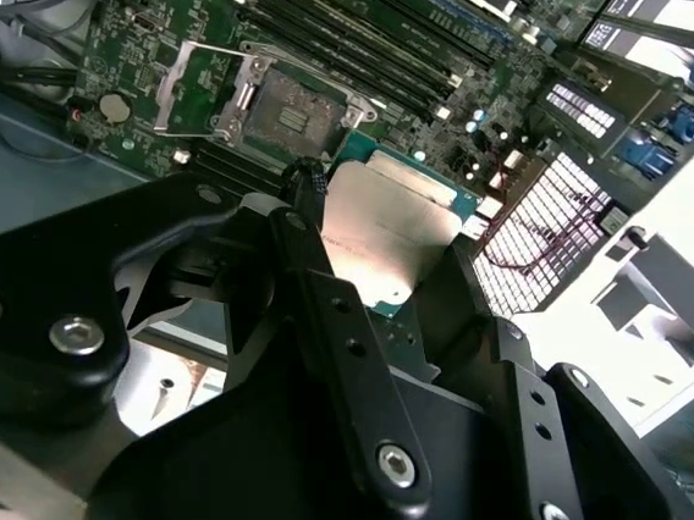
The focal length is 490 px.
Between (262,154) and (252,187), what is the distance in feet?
0.093

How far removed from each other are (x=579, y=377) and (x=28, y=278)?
0.114m

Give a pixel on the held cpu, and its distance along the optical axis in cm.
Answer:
(389,221), 15.1 cm

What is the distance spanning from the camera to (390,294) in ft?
0.547

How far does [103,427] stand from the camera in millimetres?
65

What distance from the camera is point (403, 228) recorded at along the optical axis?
0.153 m

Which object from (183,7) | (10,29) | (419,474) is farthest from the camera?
(10,29)

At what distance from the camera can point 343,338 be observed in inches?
3.22

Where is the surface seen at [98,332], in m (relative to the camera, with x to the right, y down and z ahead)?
(-0.034, 0.010, 0.066)

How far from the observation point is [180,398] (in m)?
0.485

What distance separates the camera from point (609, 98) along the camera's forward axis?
262 mm

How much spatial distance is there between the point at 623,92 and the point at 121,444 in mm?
280

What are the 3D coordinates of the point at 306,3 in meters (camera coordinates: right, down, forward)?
(-0.026, -0.162, 0.303)

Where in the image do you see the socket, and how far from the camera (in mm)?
(285, 109), 340 mm

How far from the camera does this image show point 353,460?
62 millimetres

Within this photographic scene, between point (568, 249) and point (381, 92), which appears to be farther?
point (381, 92)

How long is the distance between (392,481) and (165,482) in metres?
0.028

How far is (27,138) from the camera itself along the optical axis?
332 mm
